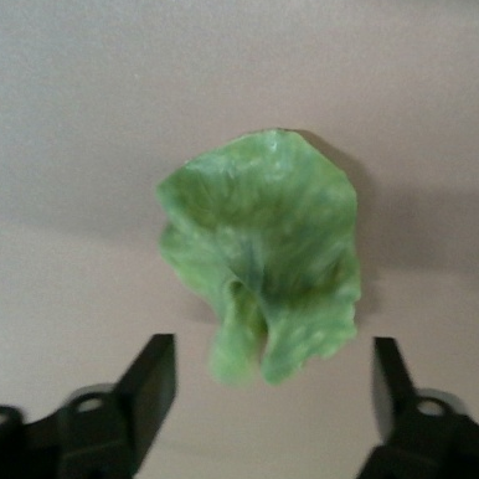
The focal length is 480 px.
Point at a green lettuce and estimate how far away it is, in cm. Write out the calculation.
Position in the image: (257, 240)
Endpoints: (226, 145), (313, 355)
Span in pixels = √((313 − 226)² + (355 − 145)²) = 227 px
Physical span ≈ 9.6 cm
Distance from the camera = focal length × physical span ÷ span in pixels = 480 × 9.6 ÷ 227 = 20.3 cm
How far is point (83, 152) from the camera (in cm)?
21.1
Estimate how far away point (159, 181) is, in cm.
21.0
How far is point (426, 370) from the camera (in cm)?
23.3
